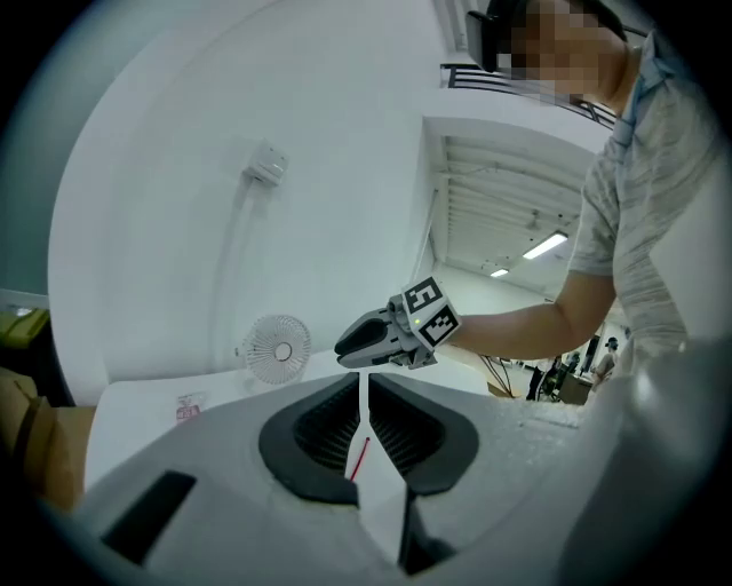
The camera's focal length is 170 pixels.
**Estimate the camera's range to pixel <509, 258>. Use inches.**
About 134.0 inches.

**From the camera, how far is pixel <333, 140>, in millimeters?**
About 452 millimeters.

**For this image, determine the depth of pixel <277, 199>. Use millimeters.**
About 386 millimeters.

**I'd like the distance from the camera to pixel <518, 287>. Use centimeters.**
About 458.2 centimeters.

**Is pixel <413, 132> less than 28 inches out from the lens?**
No.

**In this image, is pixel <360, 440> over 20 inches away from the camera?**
No.

